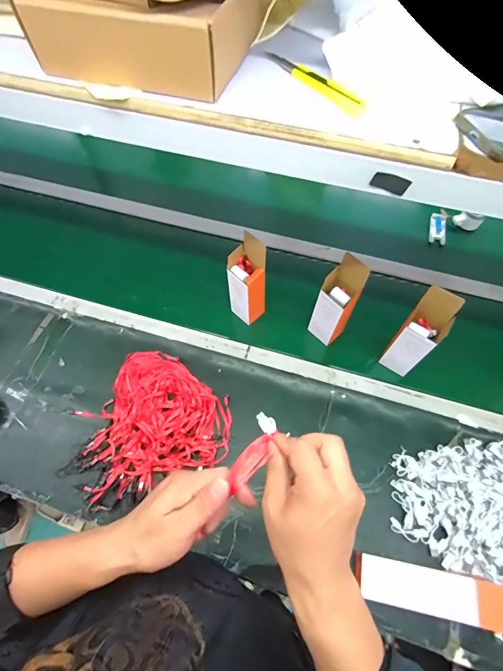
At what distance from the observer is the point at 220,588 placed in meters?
0.39

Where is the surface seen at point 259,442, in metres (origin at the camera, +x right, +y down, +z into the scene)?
(0.008, 0.109, 0.363)

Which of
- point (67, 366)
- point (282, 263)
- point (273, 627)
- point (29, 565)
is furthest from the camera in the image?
point (282, 263)

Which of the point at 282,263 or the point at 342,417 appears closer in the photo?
the point at 342,417

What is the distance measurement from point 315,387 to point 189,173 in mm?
1066

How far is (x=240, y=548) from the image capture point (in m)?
0.66

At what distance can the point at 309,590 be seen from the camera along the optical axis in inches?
11.40

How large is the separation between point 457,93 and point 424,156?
0.316 ft

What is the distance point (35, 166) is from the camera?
1.41 meters

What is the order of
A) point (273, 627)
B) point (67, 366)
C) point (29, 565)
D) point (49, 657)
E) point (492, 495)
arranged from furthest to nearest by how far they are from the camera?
point (67, 366) → point (492, 495) → point (273, 627) → point (29, 565) → point (49, 657)

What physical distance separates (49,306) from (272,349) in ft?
1.89

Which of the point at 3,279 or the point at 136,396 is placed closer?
the point at 136,396

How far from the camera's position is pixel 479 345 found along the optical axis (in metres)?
0.94

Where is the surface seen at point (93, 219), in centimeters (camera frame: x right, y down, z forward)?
(-47.4, -34.9, 107.5)

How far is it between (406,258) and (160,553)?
3.227 feet

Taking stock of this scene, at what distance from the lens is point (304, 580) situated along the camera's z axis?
292 millimetres

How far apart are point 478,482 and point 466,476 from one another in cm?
2.3

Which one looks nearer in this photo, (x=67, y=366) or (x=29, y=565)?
(x=29, y=565)

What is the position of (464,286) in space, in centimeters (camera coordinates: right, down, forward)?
(55.2, -12.6, 92.5)

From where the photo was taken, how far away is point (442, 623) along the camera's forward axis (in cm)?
60.9

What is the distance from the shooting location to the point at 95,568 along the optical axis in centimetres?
31.6

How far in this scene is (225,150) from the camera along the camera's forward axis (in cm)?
40.8

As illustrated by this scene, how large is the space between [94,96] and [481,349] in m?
0.99
